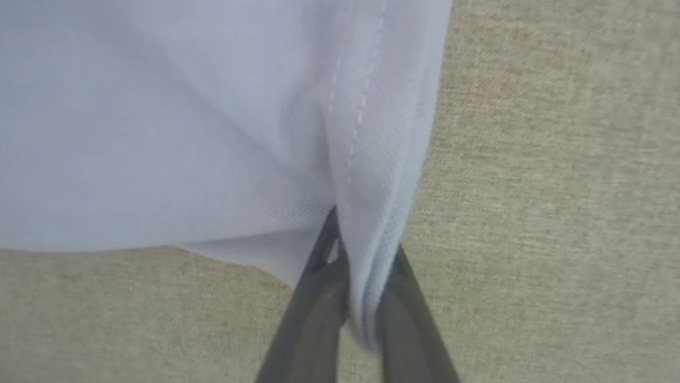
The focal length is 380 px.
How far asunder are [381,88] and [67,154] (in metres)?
0.09

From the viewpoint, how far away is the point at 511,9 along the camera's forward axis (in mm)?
93

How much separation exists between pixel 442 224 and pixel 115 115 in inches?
3.92

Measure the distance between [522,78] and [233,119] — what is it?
0.08 m

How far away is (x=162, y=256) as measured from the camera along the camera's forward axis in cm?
12.1

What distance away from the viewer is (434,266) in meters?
0.11

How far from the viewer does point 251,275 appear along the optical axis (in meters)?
0.12

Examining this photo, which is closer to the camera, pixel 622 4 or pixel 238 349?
pixel 622 4

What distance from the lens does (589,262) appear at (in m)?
0.11

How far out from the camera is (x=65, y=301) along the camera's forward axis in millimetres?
128

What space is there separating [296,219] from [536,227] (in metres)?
0.07

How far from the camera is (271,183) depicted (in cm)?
10.7

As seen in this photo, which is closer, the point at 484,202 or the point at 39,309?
the point at 484,202

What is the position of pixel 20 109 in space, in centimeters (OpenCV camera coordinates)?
(-9.2, -2.4, 10.6)

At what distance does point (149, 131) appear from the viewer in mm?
107

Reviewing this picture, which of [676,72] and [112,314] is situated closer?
[676,72]

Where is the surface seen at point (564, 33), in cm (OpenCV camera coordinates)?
(5.8, -4.1, 9.4)

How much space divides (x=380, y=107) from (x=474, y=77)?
30 mm

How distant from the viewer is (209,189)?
0.358ft

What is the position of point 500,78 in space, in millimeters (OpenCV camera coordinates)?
(43, -30, 98)

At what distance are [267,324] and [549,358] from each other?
9.2cm
